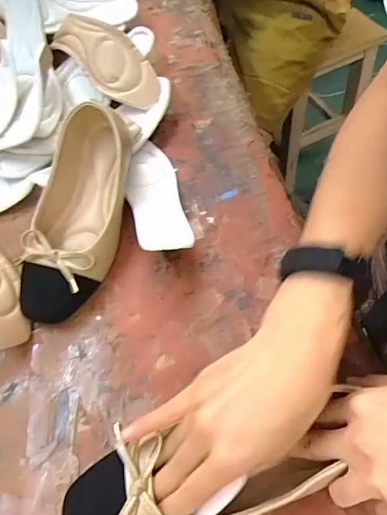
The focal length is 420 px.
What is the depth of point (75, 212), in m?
0.396
